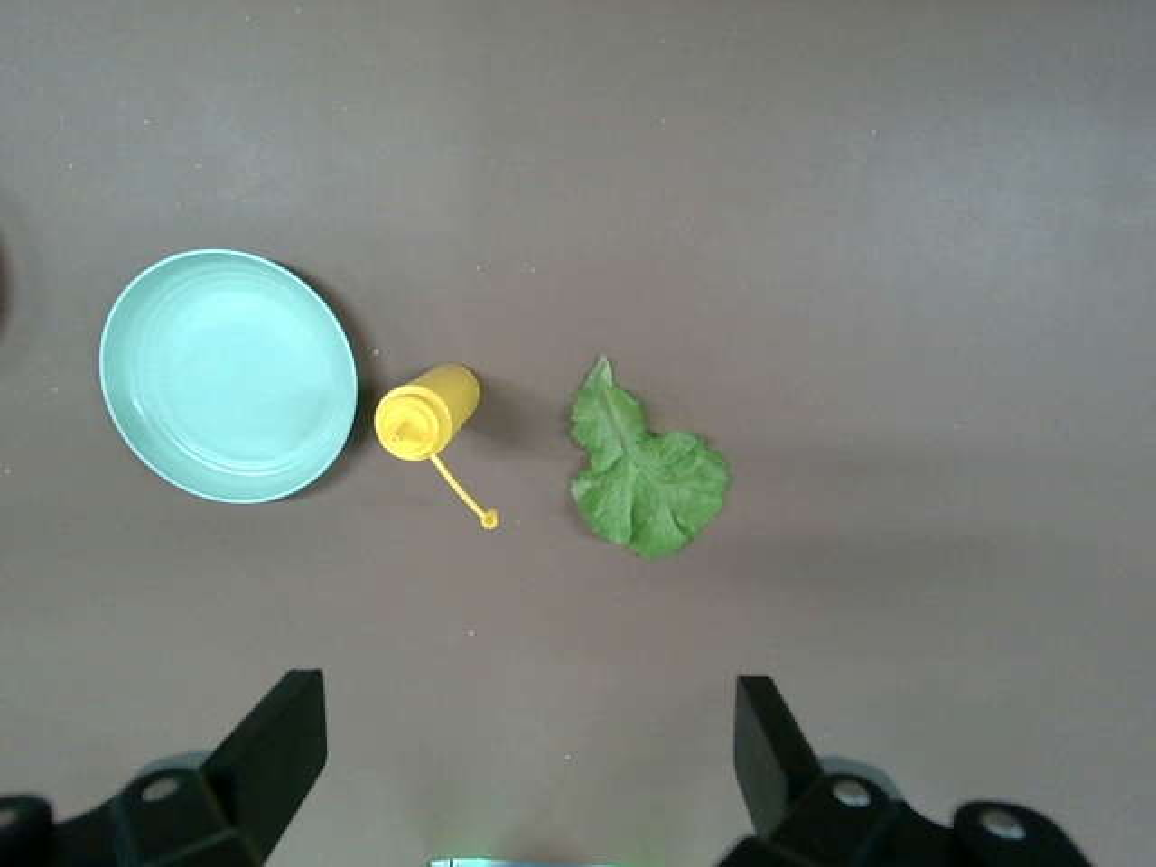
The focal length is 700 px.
pos of the yellow squeeze bottle relative to cam, x right, y down, z forward, in centimeters

(-9.6, -1.2, 41.5)

Give the position of the green lettuce leaf in the camera frame (x right, y down, z forward), in centimeters.

(5.8, 4.2, 57.4)

